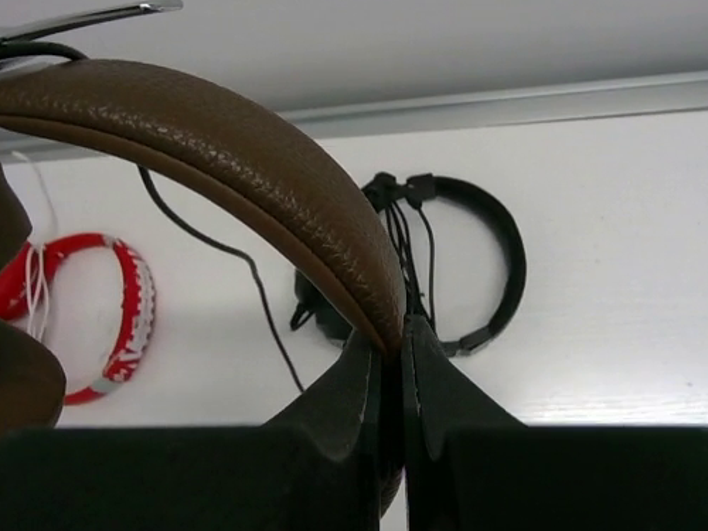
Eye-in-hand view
Input: Give the 3D distance separating point column 360, row 351 and point column 538, row 400.
A: 84 centimeters
B: 38 centimeters
Output: B: 38 centimeters
Input: Depth-wise, which is further back, point column 360, row 351 or point column 704, row 289?
A: point column 360, row 351
B: point column 704, row 289
Output: B: point column 704, row 289
Input: Which is farther out, point column 240, row 102 or point column 557, row 361?
A: point column 557, row 361
B: point column 240, row 102
Output: A: point column 557, row 361
Input: camera to point column 538, row 400 distance pls
A: 45 centimeters
B: 96 centimeters
Output: A: 45 centimeters
Input: At what distance from the camera does point column 601, row 174 appear?
A: 15 centimeters
B: 27 centimeters
C: 89 centimeters
D: 49 centimeters
Output: D: 49 centimeters
Input: Taking depth into account, what's the distance between point column 557, row 361 and point column 601, row 174?
A: 6 centimeters
B: 10 centimeters
C: 18 centimeters
D: 30 centimeters
Output: C: 18 centimeters
